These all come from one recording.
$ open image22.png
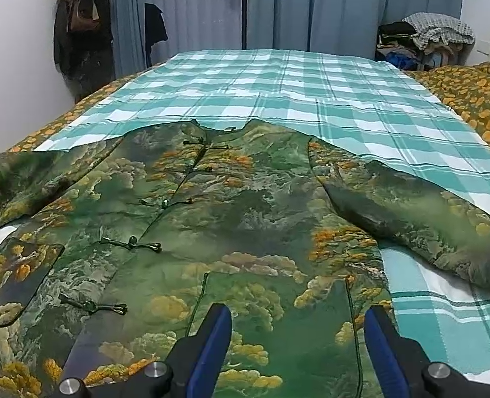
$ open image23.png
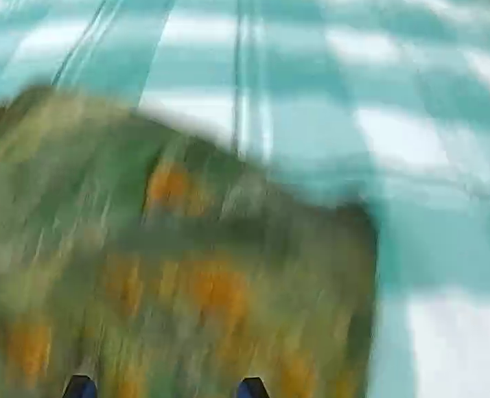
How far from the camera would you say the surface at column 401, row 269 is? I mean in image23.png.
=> Around 9.5 inches
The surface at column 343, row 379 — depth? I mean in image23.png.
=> Around 6.1 inches
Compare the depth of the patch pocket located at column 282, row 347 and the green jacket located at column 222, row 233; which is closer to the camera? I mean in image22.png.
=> The patch pocket
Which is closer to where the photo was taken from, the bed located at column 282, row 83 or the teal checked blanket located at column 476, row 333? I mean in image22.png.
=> The teal checked blanket
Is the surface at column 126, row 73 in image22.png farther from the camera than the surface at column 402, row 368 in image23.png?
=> Yes
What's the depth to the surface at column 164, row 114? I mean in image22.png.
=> Around 31.2 inches
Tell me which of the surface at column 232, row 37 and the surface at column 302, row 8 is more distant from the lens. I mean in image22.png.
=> The surface at column 232, row 37
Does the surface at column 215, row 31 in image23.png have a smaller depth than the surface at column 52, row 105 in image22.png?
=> Yes
